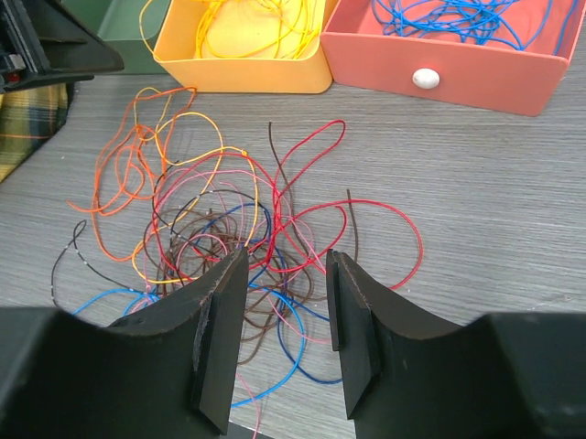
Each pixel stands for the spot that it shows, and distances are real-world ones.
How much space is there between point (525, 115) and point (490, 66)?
0.212ft

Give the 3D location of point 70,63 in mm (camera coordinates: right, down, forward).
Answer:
(-173, -121, 275)

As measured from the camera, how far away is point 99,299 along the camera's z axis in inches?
14.48

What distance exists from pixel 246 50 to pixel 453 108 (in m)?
0.235

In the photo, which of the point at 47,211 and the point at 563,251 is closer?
the point at 563,251

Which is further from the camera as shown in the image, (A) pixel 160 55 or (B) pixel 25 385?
(A) pixel 160 55

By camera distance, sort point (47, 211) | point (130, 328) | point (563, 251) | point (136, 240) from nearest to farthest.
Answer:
point (130, 328)
point (563, 251)
point (136, 240)
point (47, 211)

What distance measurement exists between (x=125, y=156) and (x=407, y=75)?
32.0 centimetres

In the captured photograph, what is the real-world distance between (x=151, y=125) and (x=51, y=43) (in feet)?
0.525

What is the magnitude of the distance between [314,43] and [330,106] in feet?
0.259

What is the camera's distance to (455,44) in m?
0.257

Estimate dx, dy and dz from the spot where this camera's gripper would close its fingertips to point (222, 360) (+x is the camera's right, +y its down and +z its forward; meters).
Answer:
(-0.017, 0.022, -0.049)

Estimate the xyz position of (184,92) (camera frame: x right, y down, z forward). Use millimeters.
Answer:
(-130, -149, 421)

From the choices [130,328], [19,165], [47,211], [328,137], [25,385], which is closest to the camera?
[25,385]

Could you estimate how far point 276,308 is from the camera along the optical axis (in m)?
0.306

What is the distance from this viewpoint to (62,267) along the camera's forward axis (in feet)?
1.300

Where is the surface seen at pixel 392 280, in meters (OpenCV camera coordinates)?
(0.078, 0.049, 0.287)

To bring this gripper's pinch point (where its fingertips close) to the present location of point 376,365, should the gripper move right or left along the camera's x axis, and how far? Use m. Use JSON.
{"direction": "right", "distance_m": 0.019}

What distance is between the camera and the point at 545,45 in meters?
0.302

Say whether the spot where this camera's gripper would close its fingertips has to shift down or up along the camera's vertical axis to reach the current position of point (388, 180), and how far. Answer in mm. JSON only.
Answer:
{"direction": "up", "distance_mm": 52}

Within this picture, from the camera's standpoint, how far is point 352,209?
1.033ft

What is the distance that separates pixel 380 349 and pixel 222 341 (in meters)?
0.050

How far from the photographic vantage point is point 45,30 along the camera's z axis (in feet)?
0.852

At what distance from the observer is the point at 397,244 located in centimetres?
29.4

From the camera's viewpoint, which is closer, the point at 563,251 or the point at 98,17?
the point at 563,251

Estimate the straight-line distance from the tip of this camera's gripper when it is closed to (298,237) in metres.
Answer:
0.171

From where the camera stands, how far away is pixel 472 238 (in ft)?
0.912
